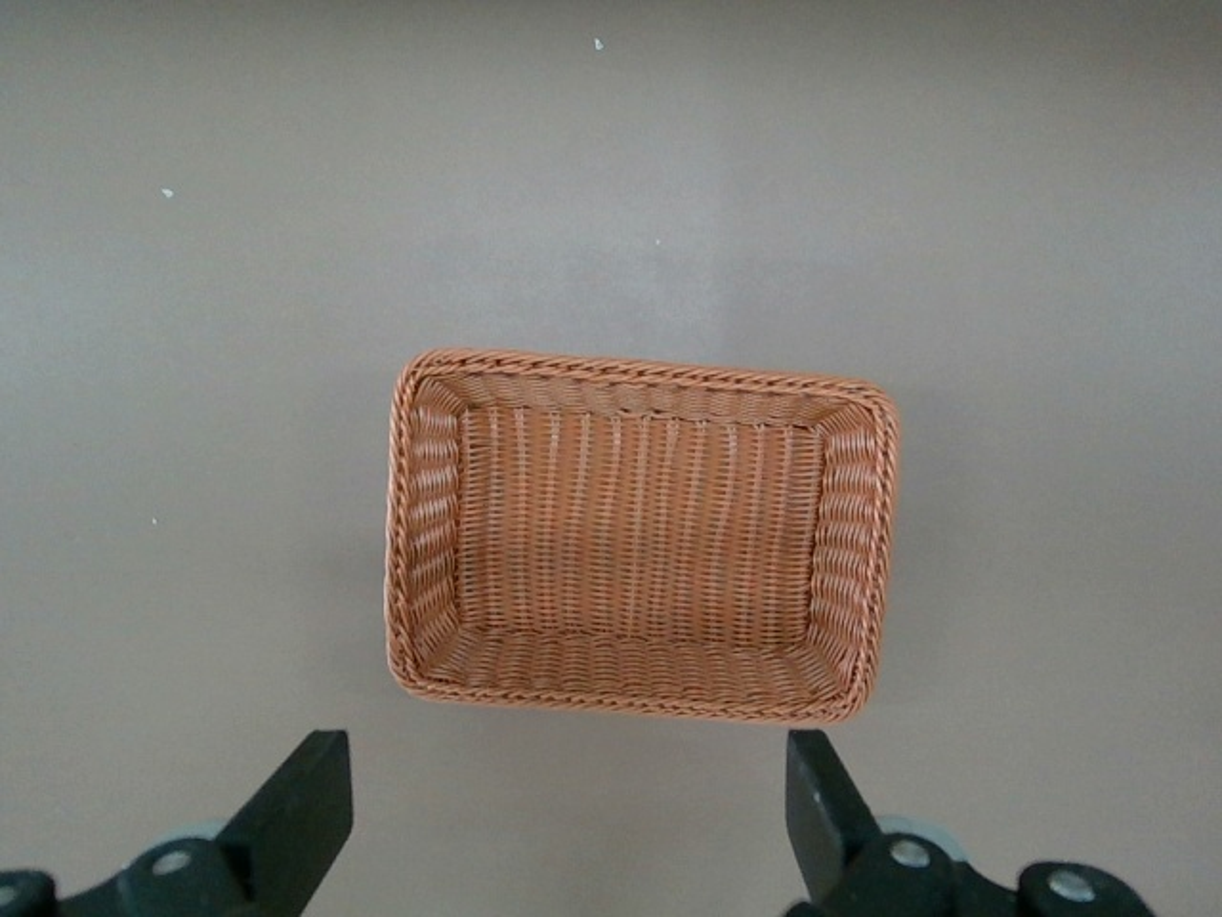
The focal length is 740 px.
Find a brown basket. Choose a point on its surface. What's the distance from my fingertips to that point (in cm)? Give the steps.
Where the fingertips would meet: at (570, 746), depth: about 16.4 cm
Brown basket: at (621, 533), depth: about 56.2 cm
Ahead = object depth - fingertip depth = 56.2 - 16.4 = 39.8 cm
Right of the fingertips: about 1.4 cm
Down from the fingertips: about -1.1 cm
Distance = sqrt(ahead^2 + right^2 + down^2) = sqrt(39.8^2 + 1.4^2 + (-1.1)^2) = 39.8 cm
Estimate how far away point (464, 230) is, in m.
0.54
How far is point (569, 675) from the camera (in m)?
0.54
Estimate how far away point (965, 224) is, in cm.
54.7
